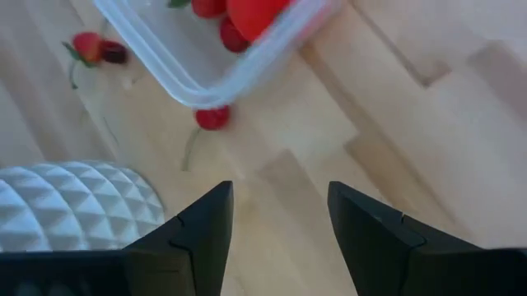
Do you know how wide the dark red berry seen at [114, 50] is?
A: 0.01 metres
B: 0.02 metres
B
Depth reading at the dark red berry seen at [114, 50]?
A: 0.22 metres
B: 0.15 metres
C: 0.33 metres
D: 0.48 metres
A
